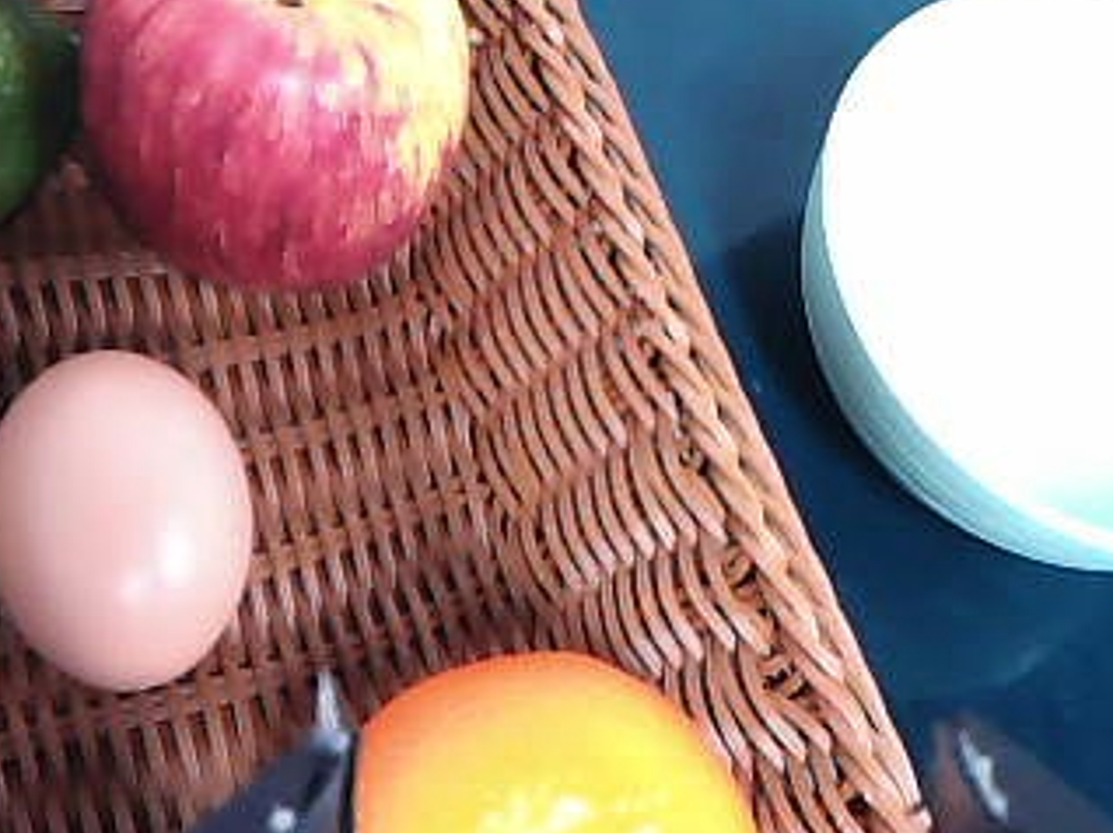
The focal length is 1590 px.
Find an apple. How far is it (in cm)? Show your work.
Pixel: (278, 33)
Opposite edges: (85, 80), (467, 80)
Span in pixels = 467 - 85 = 382 px
True span ≈ 6.7 cm
Distance from the camera = focal length · true span / span in pixels = 1590 · 6.7 / 382 = 27.9 cm
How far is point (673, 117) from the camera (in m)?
0.393
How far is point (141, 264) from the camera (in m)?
0.324
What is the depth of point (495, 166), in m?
0.328
